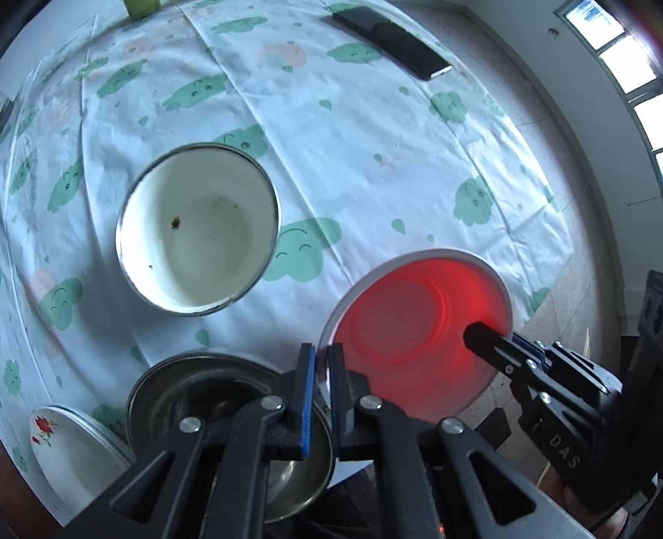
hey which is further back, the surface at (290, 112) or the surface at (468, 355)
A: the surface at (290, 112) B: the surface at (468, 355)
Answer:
A
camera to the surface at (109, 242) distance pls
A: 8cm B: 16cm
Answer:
B
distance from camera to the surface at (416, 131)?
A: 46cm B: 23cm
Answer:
B
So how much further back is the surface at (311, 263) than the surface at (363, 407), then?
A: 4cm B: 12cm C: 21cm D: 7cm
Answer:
B
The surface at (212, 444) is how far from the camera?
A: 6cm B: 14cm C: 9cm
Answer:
A
